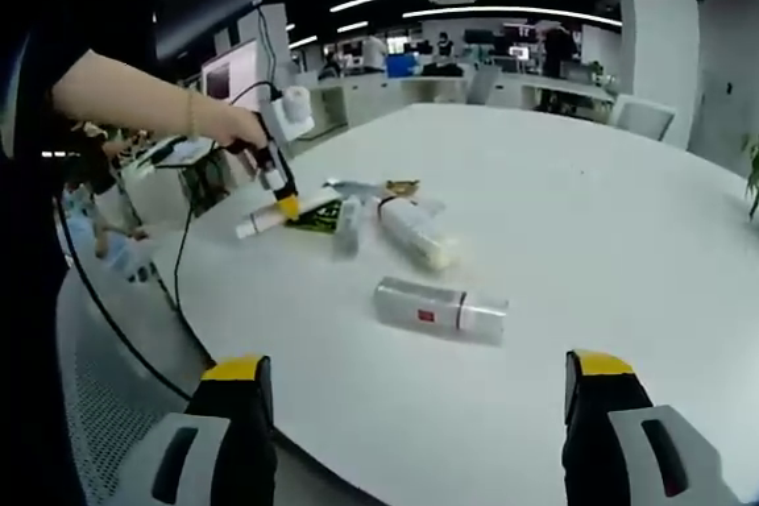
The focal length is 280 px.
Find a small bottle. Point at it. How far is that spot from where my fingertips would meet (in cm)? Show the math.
Where the fingertips would meet: at (440, 349), depth ≈ 12.8 cm
Small bottle: at (405, 305), depth ≈ 25.0 cm
Ahead = object depth - fingertip depth = 25.0 - 12.8 = 12.2 cm
Right of the fingertips ≈ -2.2 cm
Down from the fingertips ≈ 0.8 cm
Distance = √(ahead² + right² + down²) = √(12.2² + (-2.2)² + 0.8²) = 12.4 cm
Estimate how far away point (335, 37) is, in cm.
426.7
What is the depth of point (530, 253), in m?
0.322
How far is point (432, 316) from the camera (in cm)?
24.3
